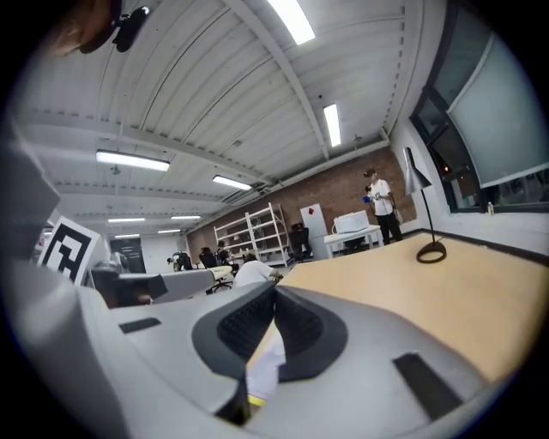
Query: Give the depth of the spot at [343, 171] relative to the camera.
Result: The spot at [343, 171] is at a depth of 3.30 m.
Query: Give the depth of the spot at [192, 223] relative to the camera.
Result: The distance between the lens and the spot at [192, 223] is 5.16 m.
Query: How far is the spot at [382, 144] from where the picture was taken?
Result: From the viewpoint of this photo, the spot at [382, 144] is 2.47 m away.
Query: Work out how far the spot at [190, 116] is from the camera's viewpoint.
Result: The z-distance from the camera to the spot at [190, 116] is 1.30 m.
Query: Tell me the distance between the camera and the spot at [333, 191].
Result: From the viewpoint of this photo, the spot at [333, 191] is 3.48 m away.
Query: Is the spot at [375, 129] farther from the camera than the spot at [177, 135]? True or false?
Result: True
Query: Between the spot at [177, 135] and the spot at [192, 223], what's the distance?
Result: A straight line from the spot at [177, 135] to the spot at [192, 223] would be 4.45 m long.
